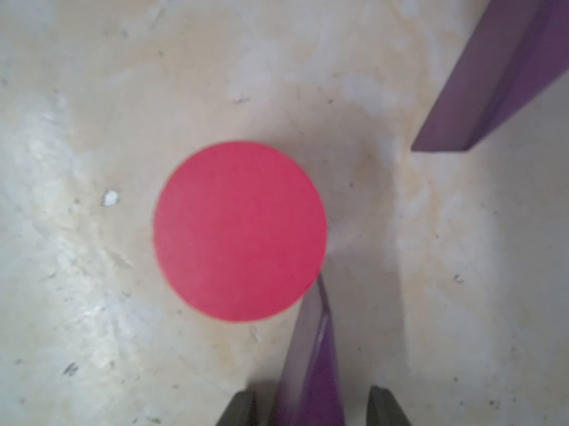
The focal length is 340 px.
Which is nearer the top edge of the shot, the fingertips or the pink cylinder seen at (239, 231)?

The pink cylinder seen at (239, 231)

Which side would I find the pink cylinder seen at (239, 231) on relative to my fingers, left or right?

Left

